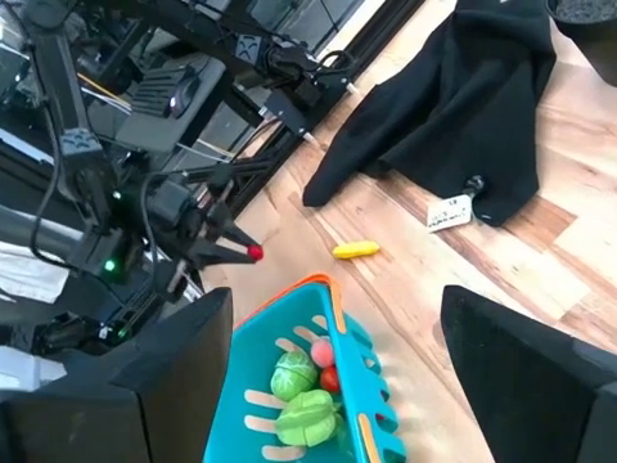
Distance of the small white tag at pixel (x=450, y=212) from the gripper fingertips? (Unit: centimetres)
around 36.4 centimeters

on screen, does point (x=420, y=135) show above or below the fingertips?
above

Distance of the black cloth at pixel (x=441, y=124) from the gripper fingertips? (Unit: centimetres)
around 41.5 centimeters

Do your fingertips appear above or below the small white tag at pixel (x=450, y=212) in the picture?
below

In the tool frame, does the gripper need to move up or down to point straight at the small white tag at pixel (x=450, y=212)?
down

